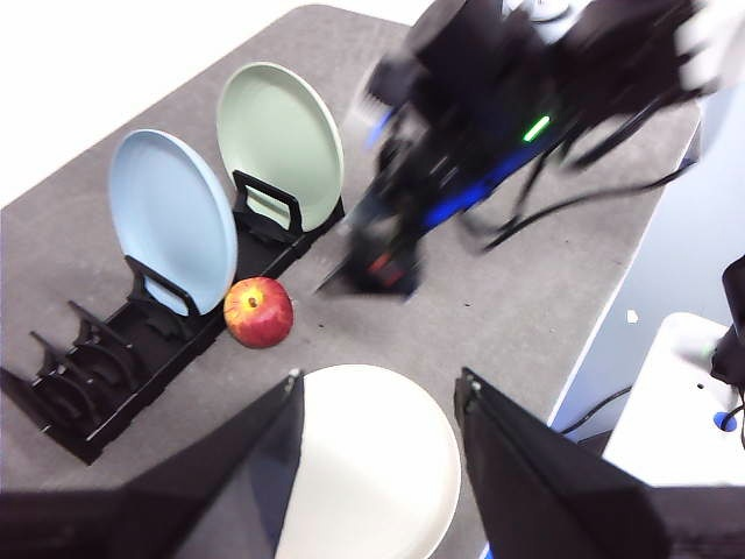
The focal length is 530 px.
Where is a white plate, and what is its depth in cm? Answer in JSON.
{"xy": [367, 460], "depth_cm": 49.1}
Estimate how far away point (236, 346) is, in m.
0.587
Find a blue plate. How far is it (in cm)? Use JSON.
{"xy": [174, 221], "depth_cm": 57.2}
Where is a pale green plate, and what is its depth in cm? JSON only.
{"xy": [279, 133], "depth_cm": 64.1}
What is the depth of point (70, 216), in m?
0.742
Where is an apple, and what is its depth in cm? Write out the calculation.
Location: (259, 313)
Endpoints: (259, 276), (259, 348)
Span in pixels = 348 - 276 = 72 px
Physical span ≈ 7.7 cm
Distance from the camera = focal length * physical span / span in pixels = 530 * 7.7 / 72 = 56.7 cm
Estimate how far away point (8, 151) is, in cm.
74.6
